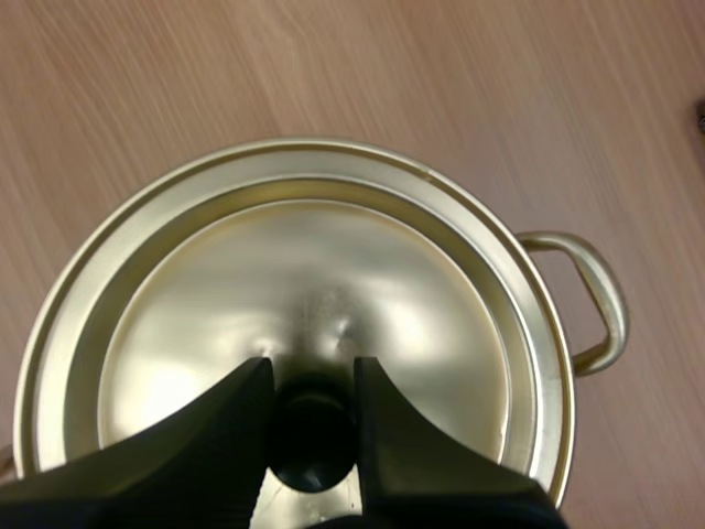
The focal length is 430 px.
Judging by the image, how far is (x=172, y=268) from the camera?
0.474 feet

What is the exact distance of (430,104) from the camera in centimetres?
23.1

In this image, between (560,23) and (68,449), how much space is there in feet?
0.998

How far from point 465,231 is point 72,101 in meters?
0.205

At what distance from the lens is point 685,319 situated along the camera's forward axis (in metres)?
0.237

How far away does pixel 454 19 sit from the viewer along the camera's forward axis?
237 millimetres

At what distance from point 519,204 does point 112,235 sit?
19.2cm

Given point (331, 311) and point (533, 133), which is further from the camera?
point (533, 133)

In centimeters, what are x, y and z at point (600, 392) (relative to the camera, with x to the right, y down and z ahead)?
(12.9, 7.0, 22.8)

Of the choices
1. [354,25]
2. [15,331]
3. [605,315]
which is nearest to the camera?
[605,315]

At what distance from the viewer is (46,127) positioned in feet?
0.689

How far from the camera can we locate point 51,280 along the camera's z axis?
8.04 inches

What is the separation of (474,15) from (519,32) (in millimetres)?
27

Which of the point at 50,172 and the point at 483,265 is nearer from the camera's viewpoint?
the point at 483,265

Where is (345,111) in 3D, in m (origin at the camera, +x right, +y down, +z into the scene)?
(-0.008, -0.080, 0.227)

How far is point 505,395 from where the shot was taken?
14.7 cm

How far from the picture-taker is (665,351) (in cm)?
23.5
